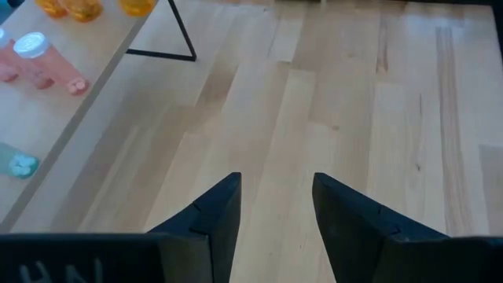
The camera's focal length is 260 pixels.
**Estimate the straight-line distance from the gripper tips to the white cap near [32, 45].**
25.4 cm

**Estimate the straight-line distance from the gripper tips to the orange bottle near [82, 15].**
36.2 cm

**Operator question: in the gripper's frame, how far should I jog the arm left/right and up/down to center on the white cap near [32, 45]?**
20.4 cm to the left; 6.1 cm up

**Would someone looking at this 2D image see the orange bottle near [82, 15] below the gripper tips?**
no

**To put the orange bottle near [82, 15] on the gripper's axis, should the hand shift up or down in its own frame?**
up

